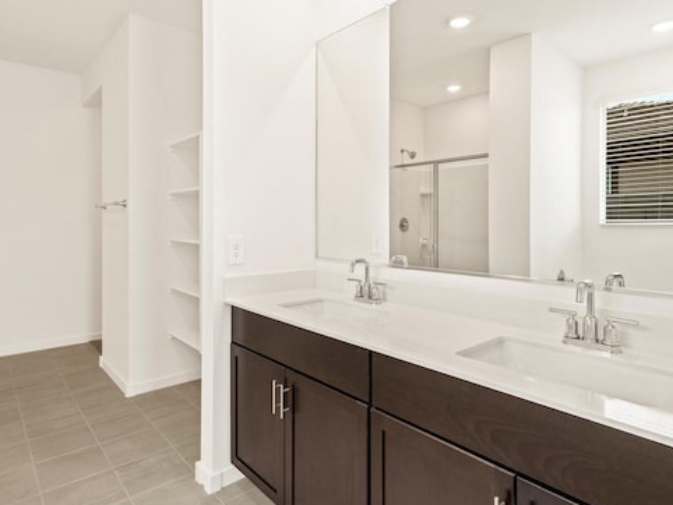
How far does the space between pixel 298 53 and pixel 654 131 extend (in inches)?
63.8

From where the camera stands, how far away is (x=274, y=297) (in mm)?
2066

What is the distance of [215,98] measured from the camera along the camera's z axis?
1.95 m

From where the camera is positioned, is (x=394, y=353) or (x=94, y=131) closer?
(x=394, y=353)

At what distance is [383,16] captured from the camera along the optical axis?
198 cm

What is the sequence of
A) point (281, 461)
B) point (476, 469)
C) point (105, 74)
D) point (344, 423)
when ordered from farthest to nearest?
point (105, 74)
point (281, 461)
point (344, 423)
point (476, 469)

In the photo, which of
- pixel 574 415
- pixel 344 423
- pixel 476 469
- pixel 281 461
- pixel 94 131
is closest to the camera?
pixel 574 415

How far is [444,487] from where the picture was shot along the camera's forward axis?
1.19 m

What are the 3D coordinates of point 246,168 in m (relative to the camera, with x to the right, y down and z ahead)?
(-0.43, -0.40, 2.08)

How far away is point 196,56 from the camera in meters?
3.29

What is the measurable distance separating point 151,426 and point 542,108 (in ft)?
8.70

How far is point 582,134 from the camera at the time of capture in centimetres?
143

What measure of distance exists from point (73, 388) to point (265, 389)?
7.14 ft

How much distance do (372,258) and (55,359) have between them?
3.25 metres

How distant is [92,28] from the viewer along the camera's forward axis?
3133 millimetres

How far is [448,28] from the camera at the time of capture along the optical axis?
1767 millimetres

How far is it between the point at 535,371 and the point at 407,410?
0.43 m

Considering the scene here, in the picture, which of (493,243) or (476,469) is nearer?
(476,469)

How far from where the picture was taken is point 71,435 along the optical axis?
2.58 m

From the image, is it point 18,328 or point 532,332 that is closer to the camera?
point 532,332

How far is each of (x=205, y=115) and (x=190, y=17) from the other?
1.48 meters

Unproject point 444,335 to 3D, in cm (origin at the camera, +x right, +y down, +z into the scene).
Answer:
(35, 26, 146)

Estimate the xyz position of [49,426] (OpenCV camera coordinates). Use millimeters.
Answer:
(-1700, 1022, 2693)
